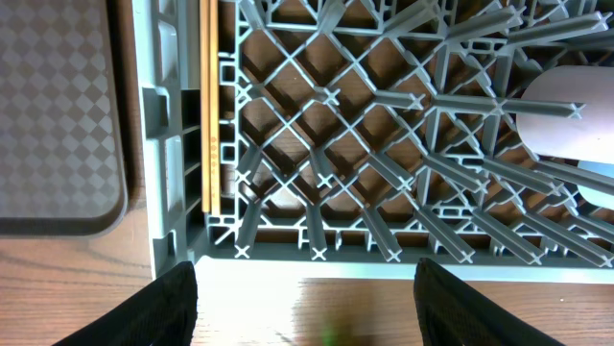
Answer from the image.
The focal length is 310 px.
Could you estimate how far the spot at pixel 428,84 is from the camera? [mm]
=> 263mm
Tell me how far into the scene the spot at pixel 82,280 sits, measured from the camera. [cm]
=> 31.8cm
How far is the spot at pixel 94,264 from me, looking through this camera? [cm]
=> 31.3cm
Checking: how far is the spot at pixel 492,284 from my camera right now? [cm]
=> 33.4cm
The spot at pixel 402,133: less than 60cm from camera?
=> Yes
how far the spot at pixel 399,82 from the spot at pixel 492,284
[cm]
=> 24.4cm
